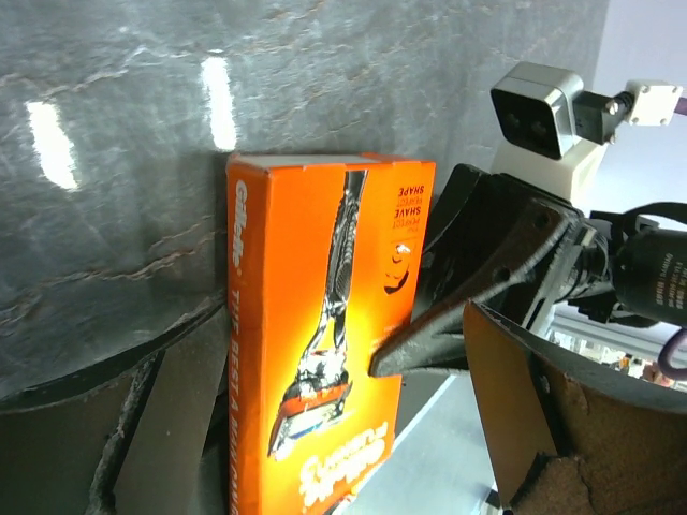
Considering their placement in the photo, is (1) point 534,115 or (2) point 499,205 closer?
(1) point 534,115

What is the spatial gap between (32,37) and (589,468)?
14.9 cm

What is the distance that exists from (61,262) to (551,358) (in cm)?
12.8

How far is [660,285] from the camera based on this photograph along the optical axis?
232mm

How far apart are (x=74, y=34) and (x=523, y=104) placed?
0.19 meters

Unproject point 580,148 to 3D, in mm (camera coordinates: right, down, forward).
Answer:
(118, -57, 214)

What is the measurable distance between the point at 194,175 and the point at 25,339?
0.07 metres

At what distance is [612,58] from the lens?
63.9 centimetres

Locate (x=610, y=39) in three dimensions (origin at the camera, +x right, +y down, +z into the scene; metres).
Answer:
(0.395, -0.333, 0.630)

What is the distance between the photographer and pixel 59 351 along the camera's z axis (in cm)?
12.1

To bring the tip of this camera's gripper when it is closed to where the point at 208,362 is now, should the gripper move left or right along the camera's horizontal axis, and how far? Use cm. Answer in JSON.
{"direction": "left", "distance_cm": 4.1}

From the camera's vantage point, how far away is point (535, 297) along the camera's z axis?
217 mm

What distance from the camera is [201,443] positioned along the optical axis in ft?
0.39

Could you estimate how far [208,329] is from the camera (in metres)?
0.13

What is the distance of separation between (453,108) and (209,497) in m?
0.26

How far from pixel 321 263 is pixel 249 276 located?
28 mm

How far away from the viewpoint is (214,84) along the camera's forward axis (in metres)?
0.14

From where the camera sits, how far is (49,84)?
0.10 m

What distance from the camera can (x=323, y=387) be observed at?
181 millimetres

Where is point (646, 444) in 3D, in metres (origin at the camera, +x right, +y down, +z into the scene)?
(0.041, 0.026, 0.057)

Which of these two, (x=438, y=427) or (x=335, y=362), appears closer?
(x=335, y=362)

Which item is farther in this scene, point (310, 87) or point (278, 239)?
point (310, 87)

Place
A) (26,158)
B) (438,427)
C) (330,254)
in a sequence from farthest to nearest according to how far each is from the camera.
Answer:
(438,427) → (330,254) → (26,158)

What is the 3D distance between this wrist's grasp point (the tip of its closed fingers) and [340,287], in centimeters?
2.1

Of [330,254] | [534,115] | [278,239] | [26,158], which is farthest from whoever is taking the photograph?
[534,115]

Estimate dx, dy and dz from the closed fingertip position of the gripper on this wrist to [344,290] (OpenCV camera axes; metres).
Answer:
(-0.001, -0.006, 0.022)

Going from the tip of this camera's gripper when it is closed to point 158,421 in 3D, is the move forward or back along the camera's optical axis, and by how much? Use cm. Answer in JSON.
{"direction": "back", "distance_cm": 5.7}
